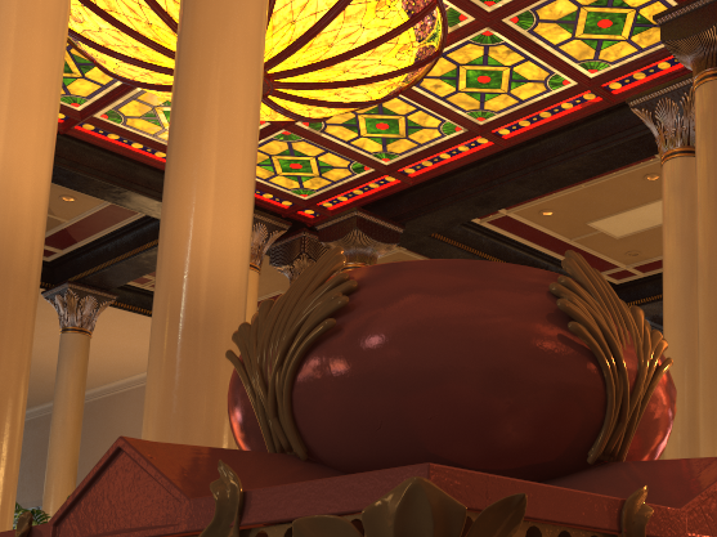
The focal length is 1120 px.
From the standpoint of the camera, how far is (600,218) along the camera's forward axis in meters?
12.2

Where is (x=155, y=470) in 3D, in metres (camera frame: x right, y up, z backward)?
(-0.10, -0.10, -0.55)

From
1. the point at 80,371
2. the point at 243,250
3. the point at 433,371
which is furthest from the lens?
the point at 80,371

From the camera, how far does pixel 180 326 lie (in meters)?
4.33

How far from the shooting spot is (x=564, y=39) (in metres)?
8.95

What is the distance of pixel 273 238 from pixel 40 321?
21.4 ft

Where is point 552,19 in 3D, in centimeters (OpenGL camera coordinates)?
(146, 186, -872)

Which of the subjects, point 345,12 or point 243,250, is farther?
point 345,12

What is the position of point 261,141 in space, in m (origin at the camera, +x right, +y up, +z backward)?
(-0.88, 1.15, -10.95)

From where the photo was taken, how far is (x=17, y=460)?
378 cm

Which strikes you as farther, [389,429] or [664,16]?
[664,16]

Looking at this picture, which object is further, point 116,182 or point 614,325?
point 116,182

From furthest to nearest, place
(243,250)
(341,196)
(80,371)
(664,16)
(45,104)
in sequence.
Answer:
(80,371) > (341,196) > (664,16) > (243,250) > (45,104)

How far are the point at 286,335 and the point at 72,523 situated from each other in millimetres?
153

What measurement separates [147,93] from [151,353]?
6227mm

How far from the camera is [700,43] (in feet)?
25.5

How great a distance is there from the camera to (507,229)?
12.6 meters

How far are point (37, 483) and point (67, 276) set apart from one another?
8.93 metres

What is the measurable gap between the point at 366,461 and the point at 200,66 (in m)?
4.21

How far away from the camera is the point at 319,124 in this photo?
34.6ft

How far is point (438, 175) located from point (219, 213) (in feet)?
23.0

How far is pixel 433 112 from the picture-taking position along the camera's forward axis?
33.5 ft

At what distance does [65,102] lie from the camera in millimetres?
10520
